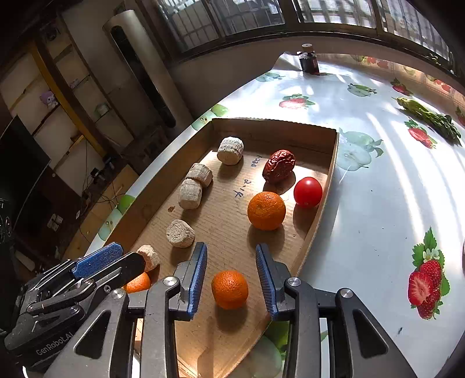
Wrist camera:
If the gripper drifted off the pale chunk at (x=180, y=234) and ended up over the red date at (x=280, y=164), which way did it drift, right or left? -> right
From the camera's viewpoint, should the red date at (x=280, y=164) be moved right or left to close the sideways gap to the pale chunk at (x=180, y=234)? -> left
In a top-to-bottom list of what's in the photo, would the red date at (x=280, y=164) be placed ahead of the pale chunk at (x=180, y=234)? -> yes
